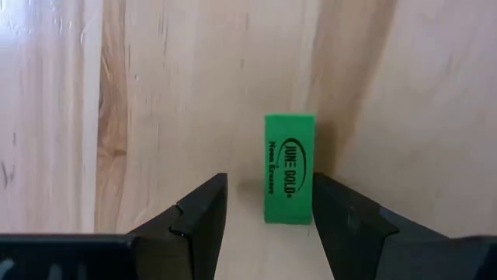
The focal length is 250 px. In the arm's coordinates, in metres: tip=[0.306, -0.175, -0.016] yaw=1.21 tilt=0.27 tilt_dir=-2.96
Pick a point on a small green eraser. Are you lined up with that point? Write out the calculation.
Small green eraser: pixel (289, 179)
Going straight down, the gripper lands at: (273, 186)
Error right in the picture ≈ 0.007 m
Error up in the picture ≈ 0.008 m
Picture right, in the arm's axes = (cos(yaw), sin(yaw)) = (cos(1.21), sin(1.21)) = (0.353, 0.936)
Picture up, in the arm's axes = (-sin(yaw), cos(yaw)) = (-0.936, 0.353)
Move = error right × picture right + error up × picture up = 0.007 × (0.353, 0.936) + 0.008 × (-0.936, 0.353) = (-0.005, 0.009) m
Goal = tip + move = (0.306, -0.175) + (-0.005, 0.009) = (0.301, -0.166) m
Distance to move = √((-0.005)² + 0.009²) = 0.010 m
Lined up (within 0.02 m)? 0.010 < 0.02, so yes
